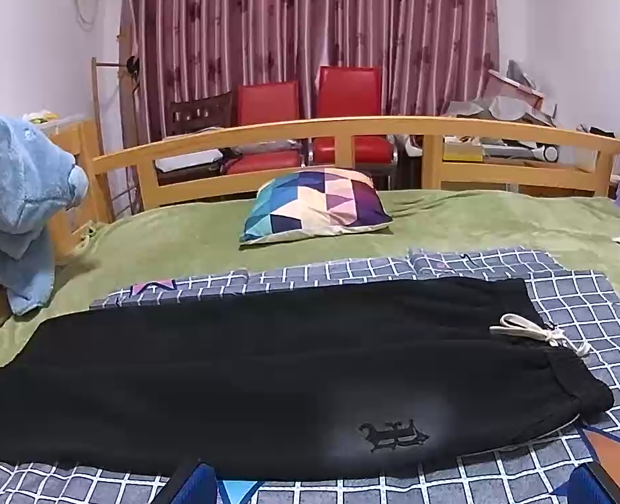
**Question:** Could you estimate how far the surface at (166, 220) is from the camera? Reply in plain English.
**Answer:** That's 123.6cm.

**Question:** Can you tell how far the surface at (359, 237) is from the camera? Reply in plain English.
**Answer:** 98.6cm from the camera.

**Question:** distance camera the surface at (384, 89)
Reply in plain English.
**Answer:** About 245.6cm from the camera.

**Question:** What's the distance to the surface at (549, 431) from the camera position? Reply in plain English.
**Answer:** Roughly 35.9cm from the viewpoint.

**Question:** The surface at (234, 343) — depth? Reply in plain English.
**Answer:** 61.5cm, roughly.

**Question:** Distance from the surface at (475, 227) to the surface at (234, 343)? Reply in plain English.
**Answer:** Around 70.4cm.

**Question:** Give the 3D distance separating the surface at (359, 237) and the surface at (392, 333). Reply in plain English.
**Answer:** ~42.8cm

**Question:** need distance the surface at (166, 220) to the surface at (549, 431)
Reply in plain English.
**Answer:** 116.1cm or so.

